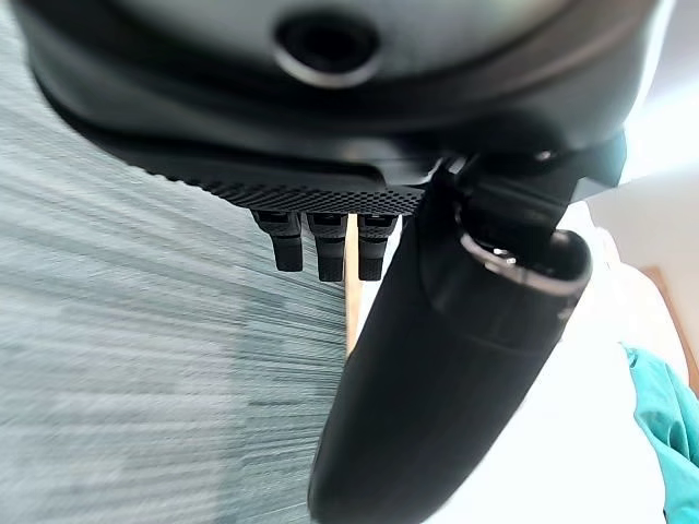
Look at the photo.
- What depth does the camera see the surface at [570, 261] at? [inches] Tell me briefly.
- Roughly 2.5 inches from the viewpoint.
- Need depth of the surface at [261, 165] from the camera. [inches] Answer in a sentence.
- I'd say 2.4 inches.
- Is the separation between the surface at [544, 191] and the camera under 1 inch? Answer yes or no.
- No
